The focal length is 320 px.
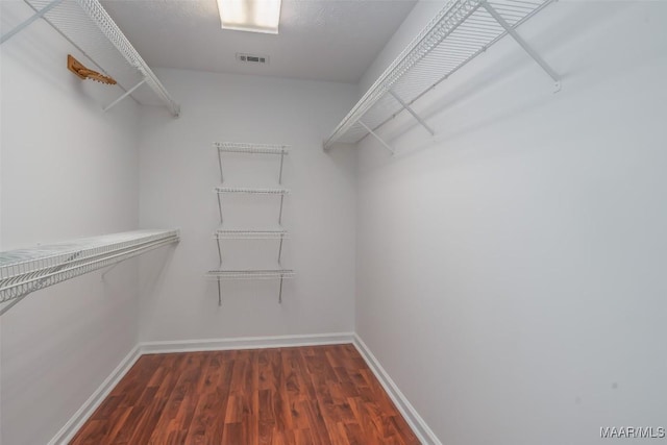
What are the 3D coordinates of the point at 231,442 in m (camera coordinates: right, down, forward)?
(-0.57, 1.23, 1.76)

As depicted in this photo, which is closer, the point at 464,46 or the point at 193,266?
the point at 464,46

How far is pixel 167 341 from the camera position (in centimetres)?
288

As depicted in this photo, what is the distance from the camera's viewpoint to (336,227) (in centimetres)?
317

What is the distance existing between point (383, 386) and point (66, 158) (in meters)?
2.48

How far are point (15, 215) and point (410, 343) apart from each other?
212cm

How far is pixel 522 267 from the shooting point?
3.65ft

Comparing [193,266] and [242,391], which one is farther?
[193,266]

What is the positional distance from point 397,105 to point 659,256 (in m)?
1.64

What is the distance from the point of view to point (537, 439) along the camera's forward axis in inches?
41.3

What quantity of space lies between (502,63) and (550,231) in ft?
2.19

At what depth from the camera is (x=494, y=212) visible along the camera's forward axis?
1.25 m

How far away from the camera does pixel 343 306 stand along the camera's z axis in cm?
320

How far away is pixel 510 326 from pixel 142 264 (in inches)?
114

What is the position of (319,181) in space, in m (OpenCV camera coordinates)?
(-0.14, -0.40, 3.13)

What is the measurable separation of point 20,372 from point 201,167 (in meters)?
1.94

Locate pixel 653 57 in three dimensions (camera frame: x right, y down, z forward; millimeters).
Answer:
(741, -381, 731)

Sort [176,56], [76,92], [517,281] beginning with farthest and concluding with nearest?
[176,56] > [76,92] > [517,281]

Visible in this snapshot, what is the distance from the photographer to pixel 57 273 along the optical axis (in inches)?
43.8

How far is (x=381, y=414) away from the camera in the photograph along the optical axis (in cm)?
203

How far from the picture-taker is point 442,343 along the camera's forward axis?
1624 millimetres

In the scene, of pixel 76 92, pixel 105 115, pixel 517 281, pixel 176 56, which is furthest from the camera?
pixel 176 56

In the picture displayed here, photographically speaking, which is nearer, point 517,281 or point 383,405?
point 517,281
